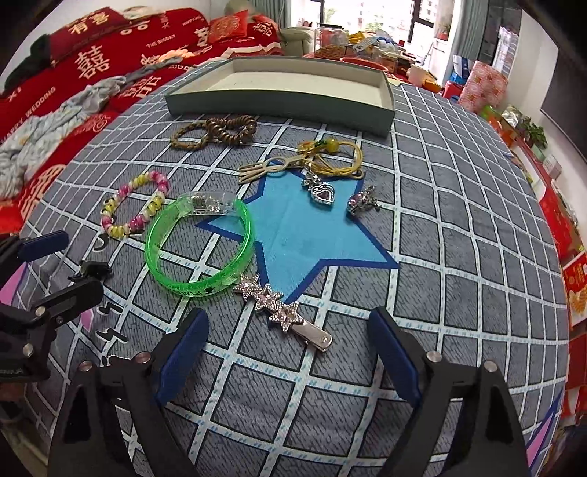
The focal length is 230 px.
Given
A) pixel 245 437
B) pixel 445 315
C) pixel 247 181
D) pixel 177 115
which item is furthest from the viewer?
pixel 177 115

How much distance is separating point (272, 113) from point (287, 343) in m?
0.232

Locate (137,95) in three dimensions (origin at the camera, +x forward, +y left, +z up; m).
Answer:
(0.660, 0.674, 0.696)

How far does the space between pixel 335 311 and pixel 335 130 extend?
185 millimetres

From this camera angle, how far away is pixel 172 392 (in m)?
0.063

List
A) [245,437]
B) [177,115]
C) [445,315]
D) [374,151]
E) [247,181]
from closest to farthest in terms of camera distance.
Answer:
[245,437], [445,315], [247,181], [374,151], [177,115]

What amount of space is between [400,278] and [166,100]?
0.338 meters

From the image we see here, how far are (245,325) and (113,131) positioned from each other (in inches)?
15.36

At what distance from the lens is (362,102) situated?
0.592 ft

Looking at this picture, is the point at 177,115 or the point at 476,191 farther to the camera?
the point at 177,115

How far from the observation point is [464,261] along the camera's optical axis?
0.436 ft

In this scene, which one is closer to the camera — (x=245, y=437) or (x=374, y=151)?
(x=245, y=437)

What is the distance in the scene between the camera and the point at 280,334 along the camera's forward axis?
0.375 ft

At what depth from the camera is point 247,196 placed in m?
0.162

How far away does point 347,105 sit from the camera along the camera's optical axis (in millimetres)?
188

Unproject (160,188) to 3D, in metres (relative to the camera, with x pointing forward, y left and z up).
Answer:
(0.161, 0.105, 0.052)

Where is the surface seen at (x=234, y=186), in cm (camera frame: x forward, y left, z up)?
(16.8, 4.2, 5.0)

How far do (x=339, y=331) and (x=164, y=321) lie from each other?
101mm

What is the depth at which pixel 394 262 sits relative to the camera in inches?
5.29

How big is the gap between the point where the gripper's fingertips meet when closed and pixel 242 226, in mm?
64

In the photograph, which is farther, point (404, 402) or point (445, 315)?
point (445, 315)

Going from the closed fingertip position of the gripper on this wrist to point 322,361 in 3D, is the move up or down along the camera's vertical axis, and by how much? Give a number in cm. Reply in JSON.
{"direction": "down", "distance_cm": 2.1}

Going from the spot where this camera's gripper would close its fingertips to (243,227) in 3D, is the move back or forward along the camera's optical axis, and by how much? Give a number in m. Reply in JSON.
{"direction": "forward", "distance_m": 0.019}

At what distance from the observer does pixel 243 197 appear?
0.533 feet

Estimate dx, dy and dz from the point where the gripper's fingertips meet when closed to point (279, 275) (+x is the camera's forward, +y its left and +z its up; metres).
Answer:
(0.002, 0.006, 0.022)

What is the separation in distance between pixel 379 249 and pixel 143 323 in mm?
157

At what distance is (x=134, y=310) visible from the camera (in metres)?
0.117
